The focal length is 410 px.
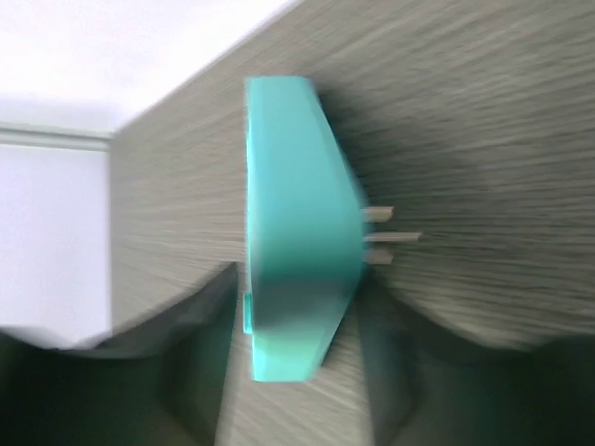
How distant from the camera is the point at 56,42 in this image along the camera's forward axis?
0.294 m

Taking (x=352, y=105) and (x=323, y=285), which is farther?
(x=352, y=105)

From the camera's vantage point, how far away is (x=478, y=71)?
0.434 feet

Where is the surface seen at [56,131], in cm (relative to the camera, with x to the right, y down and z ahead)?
(-37.5, -14.2, 63.0)

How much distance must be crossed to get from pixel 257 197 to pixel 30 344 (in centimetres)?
7.7

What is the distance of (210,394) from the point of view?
0.292ft

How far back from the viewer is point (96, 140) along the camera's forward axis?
2.192 feet

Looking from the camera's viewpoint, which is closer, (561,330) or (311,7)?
(561,330)

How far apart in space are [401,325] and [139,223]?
45.2 centimetres

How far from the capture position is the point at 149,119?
1.458ft

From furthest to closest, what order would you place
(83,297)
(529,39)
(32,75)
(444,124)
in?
(83,297), (32,75), (444,124), (529,39)

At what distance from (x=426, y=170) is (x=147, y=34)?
228mm

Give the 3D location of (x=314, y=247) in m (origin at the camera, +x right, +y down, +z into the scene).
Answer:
(0.004, 0.006, 0.106)

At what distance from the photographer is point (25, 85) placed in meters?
0.397

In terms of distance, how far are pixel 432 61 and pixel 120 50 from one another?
25.4 cm

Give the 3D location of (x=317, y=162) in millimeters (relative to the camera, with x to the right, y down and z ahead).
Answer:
(6, -18, 123)

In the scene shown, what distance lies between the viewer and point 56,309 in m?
0.656

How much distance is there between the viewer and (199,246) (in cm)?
33.4

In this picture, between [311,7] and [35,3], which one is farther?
[35,3]

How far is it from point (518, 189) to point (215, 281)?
3.78 inches

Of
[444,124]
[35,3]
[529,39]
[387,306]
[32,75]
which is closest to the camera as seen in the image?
[387,306]

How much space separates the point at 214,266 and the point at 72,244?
0.469m

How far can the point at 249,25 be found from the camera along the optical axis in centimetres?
25.4
